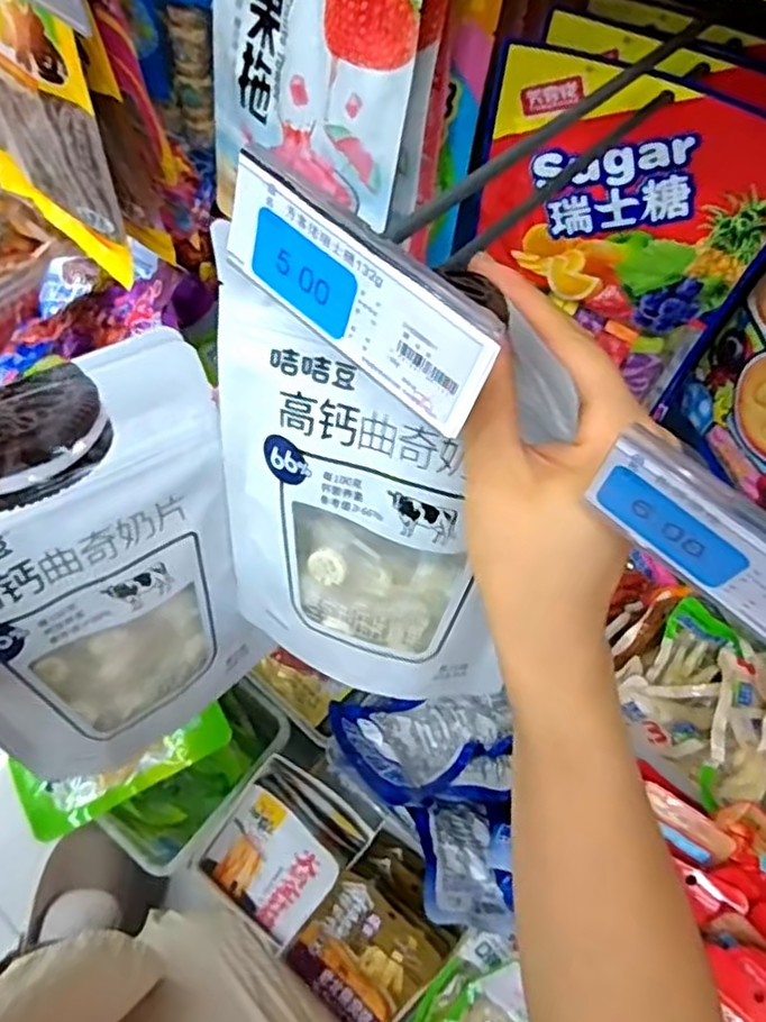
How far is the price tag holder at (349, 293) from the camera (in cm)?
22.9
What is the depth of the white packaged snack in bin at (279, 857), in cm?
60.0
